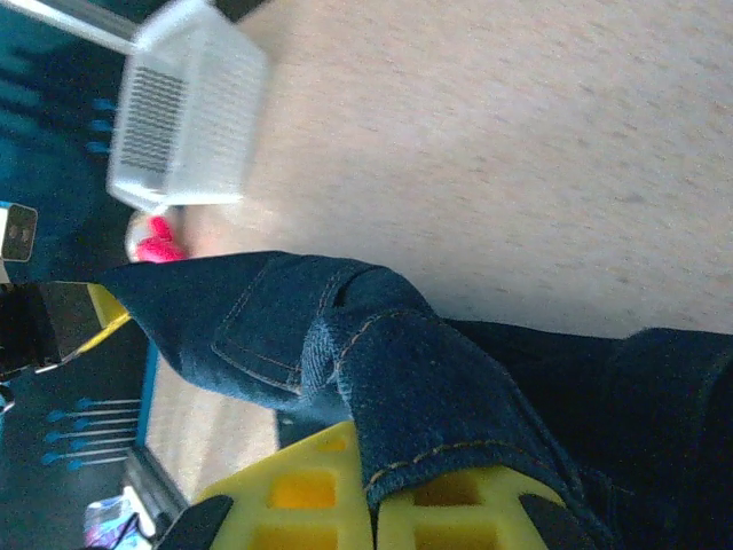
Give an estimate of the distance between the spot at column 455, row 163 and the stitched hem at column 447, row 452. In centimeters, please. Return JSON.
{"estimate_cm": 29.6}
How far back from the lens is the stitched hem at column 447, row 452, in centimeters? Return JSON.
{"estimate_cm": 6.7}
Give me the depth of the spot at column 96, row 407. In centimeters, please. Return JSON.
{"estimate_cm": 79.6}
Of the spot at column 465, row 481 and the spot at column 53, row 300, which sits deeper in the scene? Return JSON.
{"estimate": "spot at column 53, row 300"}
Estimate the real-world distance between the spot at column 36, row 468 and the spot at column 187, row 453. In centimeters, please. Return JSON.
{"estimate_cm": 32.4}
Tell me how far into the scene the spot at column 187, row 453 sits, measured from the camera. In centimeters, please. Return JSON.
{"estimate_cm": 63.8}
